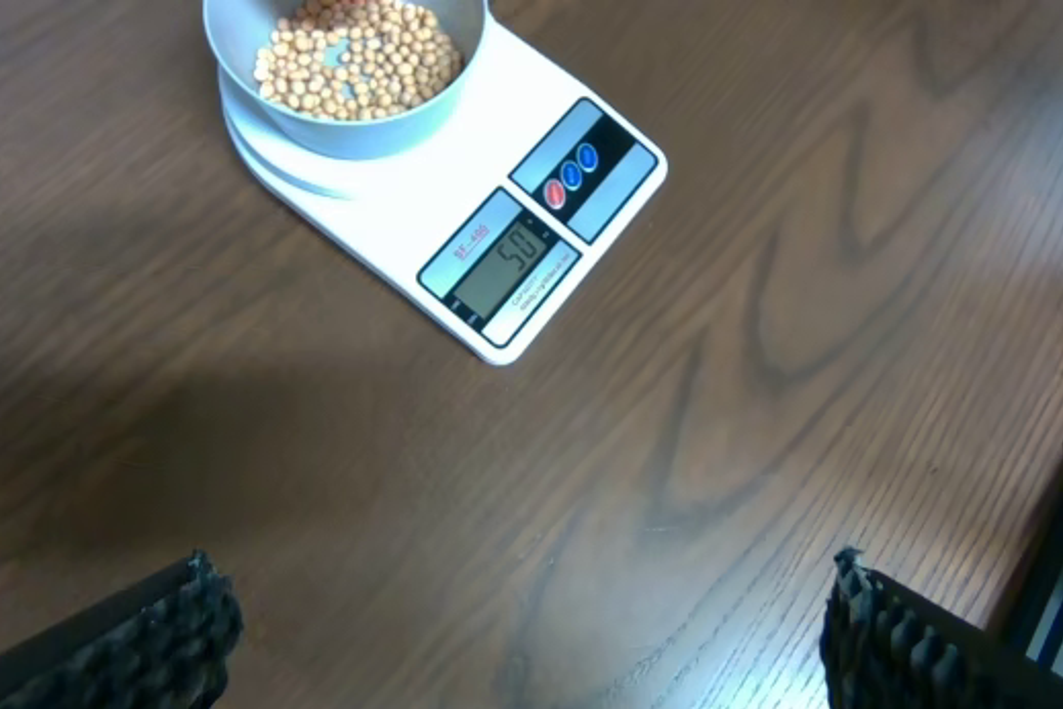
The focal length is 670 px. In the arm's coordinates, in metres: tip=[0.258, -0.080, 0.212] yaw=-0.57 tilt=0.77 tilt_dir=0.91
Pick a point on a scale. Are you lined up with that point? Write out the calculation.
Scale: pixel (551, 123)
Where the gripper would land if lowered vertically: (486, 589)
Gap right in the image ≈ 0.026 m
Gap up in the image ≈ 0.237 m
Image right, in the arm's axes = (cos(yaw), sin(yaw)) = (cos(-0.57), sin(-0.57)) = (0.842, -0.540)
Image up, in the arm's axes = (-sin(yaw), cos(yaw)) = (0.540, 0.842)
Move = gap right × image right + gap up × image up = 0.026 × (0.842, -0.540) + 0.237 × (0.540, 0.842) = (0.150, 0.186) m
New position = tip + move = (0.258, -0.080) + (0.150, 0.186) = (0.408, 0.106) m
Distance to move = √(0.150² + 0.186²) = 0.239 m
Lined up (within 0.02 m)? 0.239 ≥ 0.02, so no
